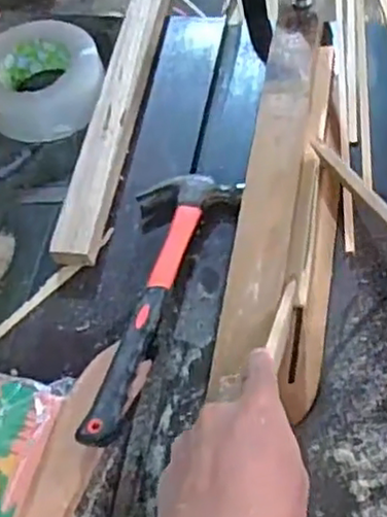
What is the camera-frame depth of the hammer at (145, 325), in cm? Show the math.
Edges: (213, 178), (75, 439)
Physical size parallel to the image plane ≈ 25.9 cm
Size in pixels = √((213 - 75)² + (439 - 178)²) = 295 px
Focal length ≈ 700 px
Distance = focal length × physical size / size in pixels = 700 × 25.9 / 295 = 61.5 cm
